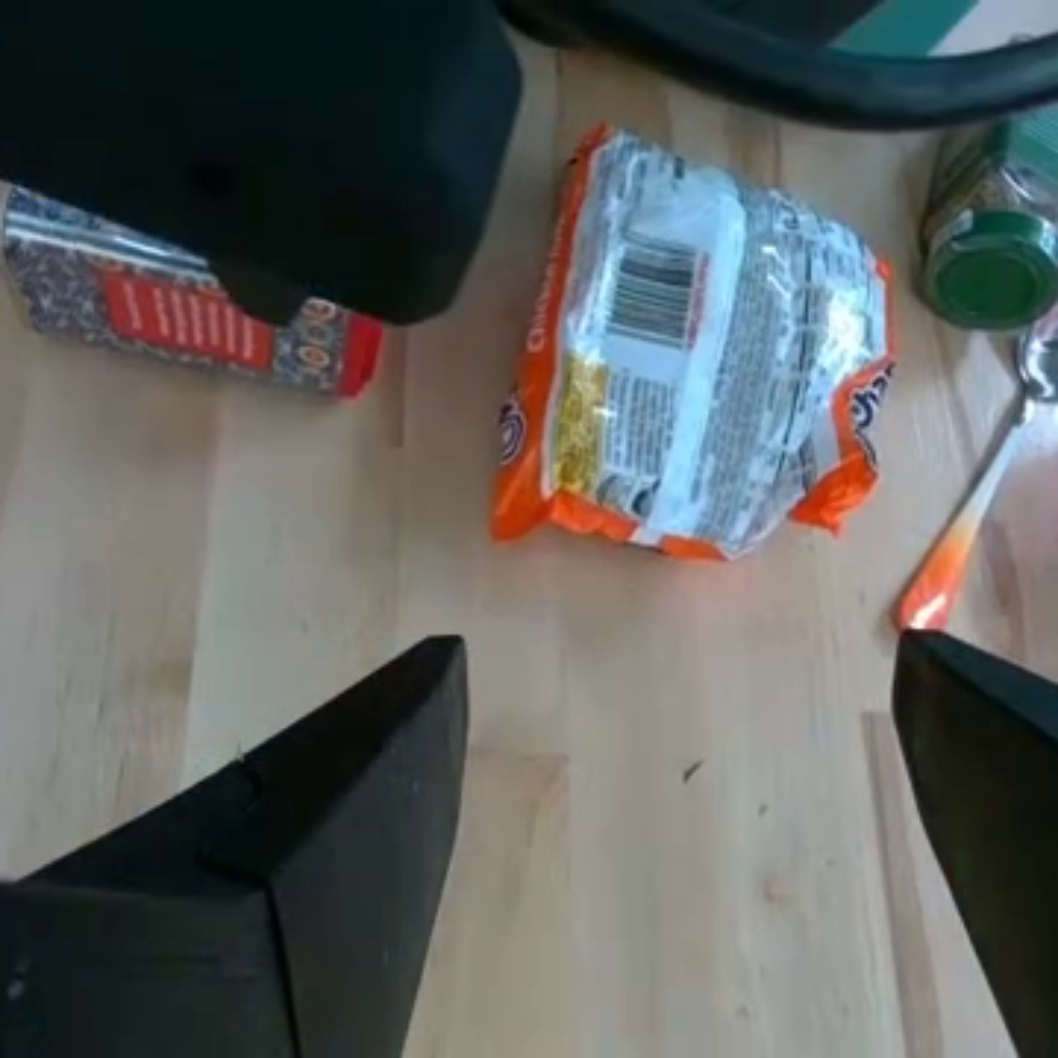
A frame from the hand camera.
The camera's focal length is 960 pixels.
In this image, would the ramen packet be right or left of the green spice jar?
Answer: Left.
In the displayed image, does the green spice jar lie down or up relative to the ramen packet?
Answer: Up.
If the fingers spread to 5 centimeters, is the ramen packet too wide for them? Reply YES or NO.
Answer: YES.
